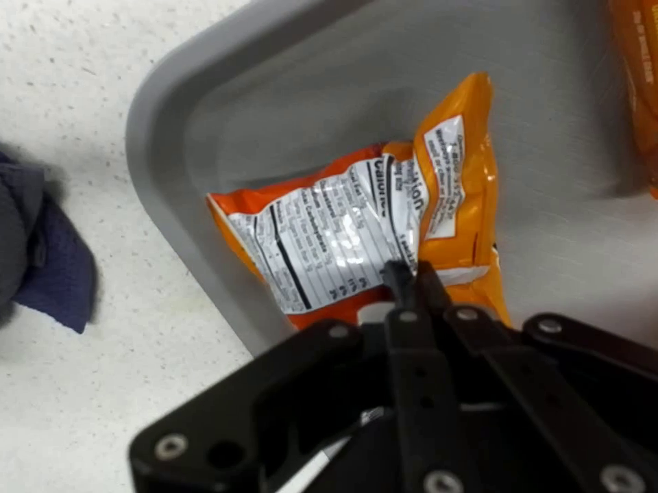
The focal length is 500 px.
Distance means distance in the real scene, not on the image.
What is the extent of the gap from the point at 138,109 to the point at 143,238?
0.255 ft

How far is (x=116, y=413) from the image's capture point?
33.8 centimetres

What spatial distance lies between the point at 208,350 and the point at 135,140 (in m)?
0.136

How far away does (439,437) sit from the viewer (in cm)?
7.8

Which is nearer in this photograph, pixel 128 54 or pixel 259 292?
pixel 128 54

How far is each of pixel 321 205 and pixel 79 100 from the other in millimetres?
134

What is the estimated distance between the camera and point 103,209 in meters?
0.251

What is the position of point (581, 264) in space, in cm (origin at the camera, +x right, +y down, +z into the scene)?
(11.3, 0.8, 22.7)

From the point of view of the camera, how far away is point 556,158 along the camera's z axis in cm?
20.3

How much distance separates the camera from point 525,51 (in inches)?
7.26

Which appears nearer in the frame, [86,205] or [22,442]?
[86,205]

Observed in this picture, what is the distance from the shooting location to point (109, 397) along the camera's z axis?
1.083 feet

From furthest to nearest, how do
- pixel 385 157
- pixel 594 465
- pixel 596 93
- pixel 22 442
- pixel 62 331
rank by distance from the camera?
pixel 22 442
pixel 62 331
pixel 596 93
pixel 385 157
pixel 594 465

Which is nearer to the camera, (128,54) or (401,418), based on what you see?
(401,418)

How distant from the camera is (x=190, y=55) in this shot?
18.8cm

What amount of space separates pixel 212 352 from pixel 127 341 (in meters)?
0.053

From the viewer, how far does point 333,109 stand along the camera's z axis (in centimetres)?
20.6

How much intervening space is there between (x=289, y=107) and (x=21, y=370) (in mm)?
263

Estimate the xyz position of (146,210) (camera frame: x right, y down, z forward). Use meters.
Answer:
(-0.084, -0.016, 0.227)

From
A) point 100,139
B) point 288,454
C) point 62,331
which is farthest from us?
point 62,331

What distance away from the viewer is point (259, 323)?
0.259 m

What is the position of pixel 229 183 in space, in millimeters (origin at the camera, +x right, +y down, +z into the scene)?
(-46, -29, 231)

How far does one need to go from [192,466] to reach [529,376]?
6.2 centimetres
